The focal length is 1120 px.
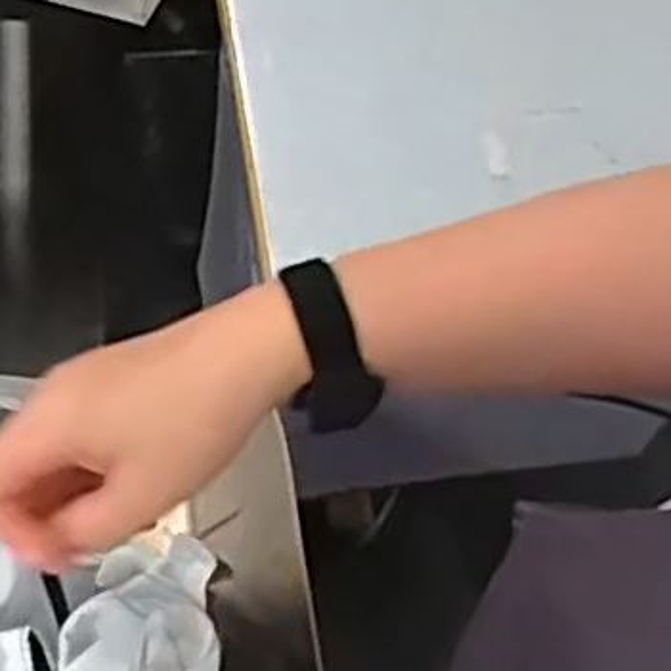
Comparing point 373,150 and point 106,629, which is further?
point 373,150

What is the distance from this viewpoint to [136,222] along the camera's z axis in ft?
4.49

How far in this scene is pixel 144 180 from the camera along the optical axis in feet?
4.46

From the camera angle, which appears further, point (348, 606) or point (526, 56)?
point (348, 606)

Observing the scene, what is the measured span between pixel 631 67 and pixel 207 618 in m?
0.49

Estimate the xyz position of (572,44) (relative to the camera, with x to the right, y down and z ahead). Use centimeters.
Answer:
(16.7, -20.6, 80.5)

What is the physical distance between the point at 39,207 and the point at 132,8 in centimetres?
42.8

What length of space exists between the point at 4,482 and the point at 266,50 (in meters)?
0.45

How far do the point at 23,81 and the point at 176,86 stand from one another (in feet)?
0.59

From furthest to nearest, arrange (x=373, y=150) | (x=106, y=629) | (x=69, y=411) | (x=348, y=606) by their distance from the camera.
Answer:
1. (x=348, y=606)
2. (x=373, y=150)
3. (x=106, y=629)
4. (x=69, y=411)

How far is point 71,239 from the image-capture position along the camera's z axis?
1.34m

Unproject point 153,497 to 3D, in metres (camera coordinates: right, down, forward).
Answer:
(-0.067, 0.060, 0.416)

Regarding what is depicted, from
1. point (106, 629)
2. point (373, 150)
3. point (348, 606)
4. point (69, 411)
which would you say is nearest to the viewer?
point (69, 411)

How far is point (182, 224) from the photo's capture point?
1.39 meters

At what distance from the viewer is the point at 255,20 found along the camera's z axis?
2.586ft

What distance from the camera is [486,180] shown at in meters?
0.75

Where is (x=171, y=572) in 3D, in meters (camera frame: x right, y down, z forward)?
(-0.078, 0.111, 0.535)

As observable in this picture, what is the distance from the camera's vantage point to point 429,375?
0.44 metres

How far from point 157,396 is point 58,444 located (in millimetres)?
41

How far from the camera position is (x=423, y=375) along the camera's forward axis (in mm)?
436

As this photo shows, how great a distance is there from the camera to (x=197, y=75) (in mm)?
1304
